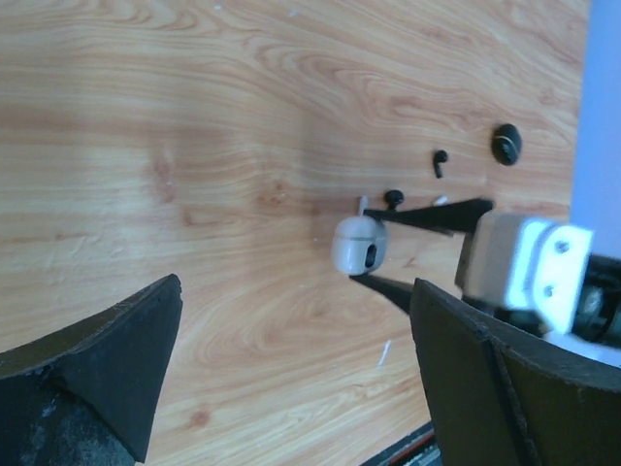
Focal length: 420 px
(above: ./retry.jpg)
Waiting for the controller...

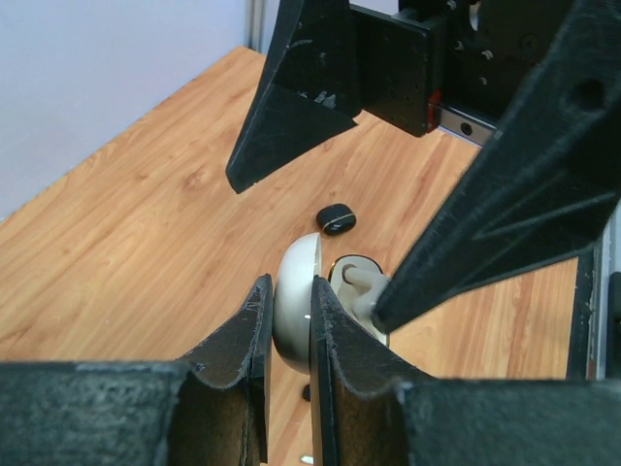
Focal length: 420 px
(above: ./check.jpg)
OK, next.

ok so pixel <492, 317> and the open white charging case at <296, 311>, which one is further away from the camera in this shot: pixel <492, 317>
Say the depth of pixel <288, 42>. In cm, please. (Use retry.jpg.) 31.3 cm
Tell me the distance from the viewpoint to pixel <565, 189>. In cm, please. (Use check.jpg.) 12.0 cm
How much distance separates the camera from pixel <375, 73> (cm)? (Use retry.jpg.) 38.3 cm
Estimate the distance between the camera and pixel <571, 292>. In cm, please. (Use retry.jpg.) 18.8 cm
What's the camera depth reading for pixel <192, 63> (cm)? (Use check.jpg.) 73.6 cm
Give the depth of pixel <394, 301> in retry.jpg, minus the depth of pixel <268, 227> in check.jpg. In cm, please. -27.6 cm
